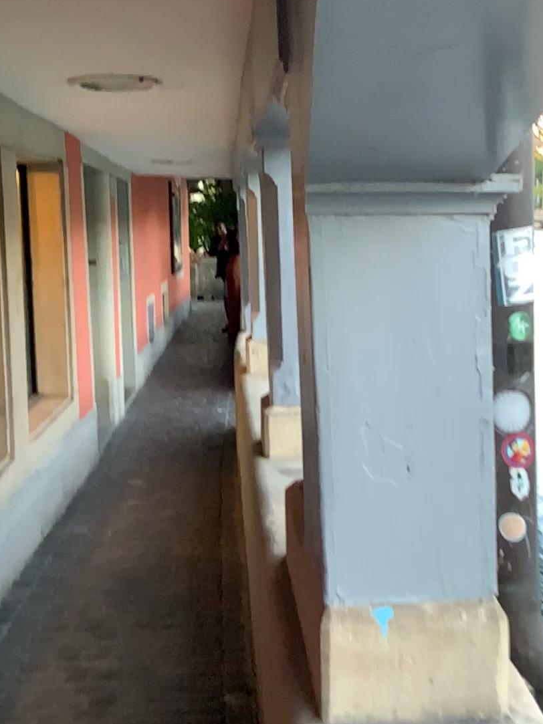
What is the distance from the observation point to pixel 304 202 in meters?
1.67

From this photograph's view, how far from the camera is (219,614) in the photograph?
13.4ft

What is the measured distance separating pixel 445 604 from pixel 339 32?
1100 mm

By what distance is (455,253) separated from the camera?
1.70 metres

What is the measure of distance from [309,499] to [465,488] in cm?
26

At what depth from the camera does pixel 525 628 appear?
2.07 metres

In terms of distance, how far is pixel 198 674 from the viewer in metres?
3.57

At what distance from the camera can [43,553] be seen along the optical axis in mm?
4785

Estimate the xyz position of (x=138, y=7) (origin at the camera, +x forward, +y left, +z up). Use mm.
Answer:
(3040, 382, 1023)

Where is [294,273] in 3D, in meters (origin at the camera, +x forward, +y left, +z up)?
(1.71, -0.04, 0.14)

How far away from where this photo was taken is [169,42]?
358cm

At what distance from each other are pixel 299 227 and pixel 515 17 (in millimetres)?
804

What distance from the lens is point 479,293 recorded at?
1.72 m

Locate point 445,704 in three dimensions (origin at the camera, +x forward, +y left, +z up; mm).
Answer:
(1762, -285, -561)

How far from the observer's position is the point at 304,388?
5.70 feet
